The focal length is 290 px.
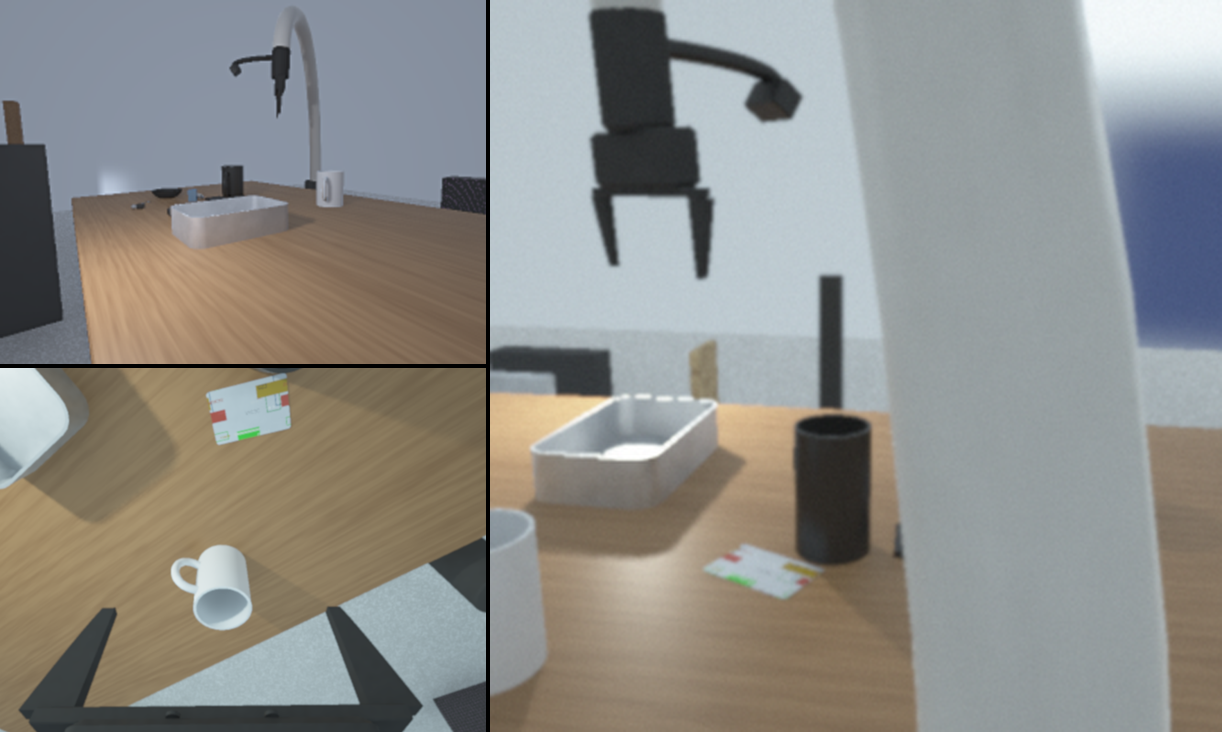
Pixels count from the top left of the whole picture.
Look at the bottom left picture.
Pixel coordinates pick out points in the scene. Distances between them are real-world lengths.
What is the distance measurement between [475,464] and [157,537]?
0.415 meters

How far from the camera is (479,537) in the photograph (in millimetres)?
442

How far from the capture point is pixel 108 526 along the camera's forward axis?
39.0cm

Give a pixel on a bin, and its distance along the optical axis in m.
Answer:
(2, 409), 0.307 m

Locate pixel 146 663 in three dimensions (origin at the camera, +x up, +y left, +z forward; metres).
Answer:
(-0.219, 0.187, 0.542)

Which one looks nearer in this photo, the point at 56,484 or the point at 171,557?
the point at 56,484

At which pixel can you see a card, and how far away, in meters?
(250,409), 0.330 meters

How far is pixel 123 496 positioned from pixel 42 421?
0.114 m

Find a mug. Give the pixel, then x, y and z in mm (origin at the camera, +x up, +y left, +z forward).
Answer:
(216, 575), at (-32, 33, 356)

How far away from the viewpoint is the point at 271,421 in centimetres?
33.9

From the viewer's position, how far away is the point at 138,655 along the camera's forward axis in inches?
20.81

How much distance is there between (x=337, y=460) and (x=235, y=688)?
5.753 feet

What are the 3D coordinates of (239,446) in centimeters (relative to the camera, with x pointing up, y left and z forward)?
(12.1, 0.5, 35.1)

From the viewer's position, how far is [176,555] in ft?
1.383

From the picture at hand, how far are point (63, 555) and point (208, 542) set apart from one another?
8.33 inches

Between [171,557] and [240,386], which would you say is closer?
[240,386]

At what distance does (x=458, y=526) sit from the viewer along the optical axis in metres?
0.430

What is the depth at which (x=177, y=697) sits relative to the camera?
71.95 inches

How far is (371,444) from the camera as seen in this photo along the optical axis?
1.187 ft

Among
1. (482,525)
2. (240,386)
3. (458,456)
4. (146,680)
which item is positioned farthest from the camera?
(146,680)
